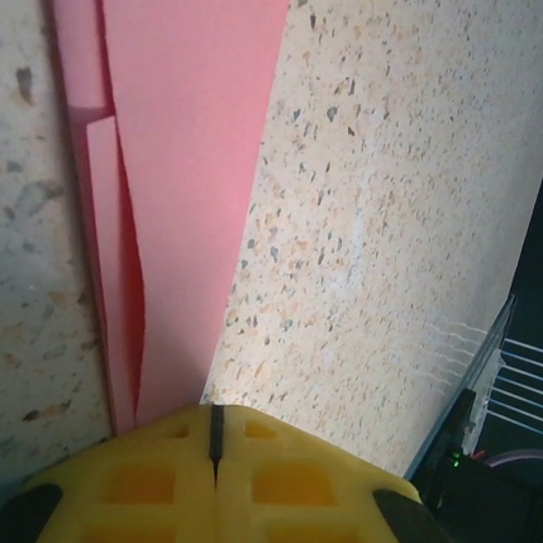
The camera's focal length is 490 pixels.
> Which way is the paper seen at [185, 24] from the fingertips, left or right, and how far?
Left: 0.4 cm.
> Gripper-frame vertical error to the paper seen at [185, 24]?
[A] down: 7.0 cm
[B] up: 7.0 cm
[B] up: 7.0 cm
